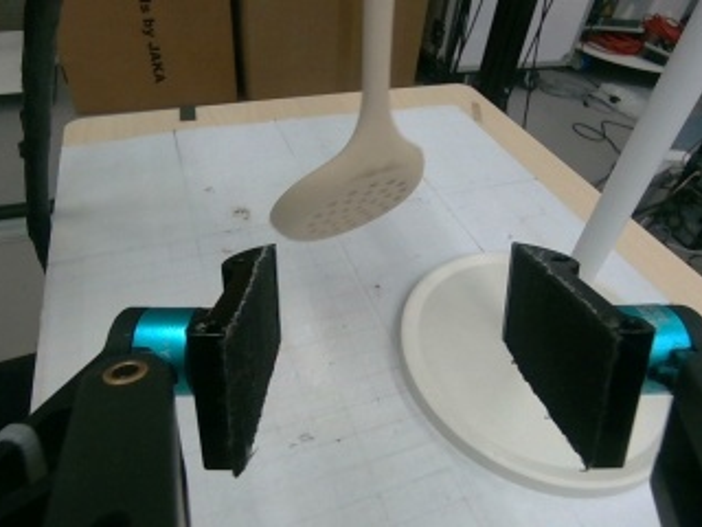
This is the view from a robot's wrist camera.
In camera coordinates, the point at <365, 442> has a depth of 30 cm.
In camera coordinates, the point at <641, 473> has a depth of 29 cm.
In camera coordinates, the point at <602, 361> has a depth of 7 cm.
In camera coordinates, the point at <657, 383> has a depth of 7 cm.
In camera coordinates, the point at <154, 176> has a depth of 50 cm.
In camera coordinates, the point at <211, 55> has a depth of 190 cm.
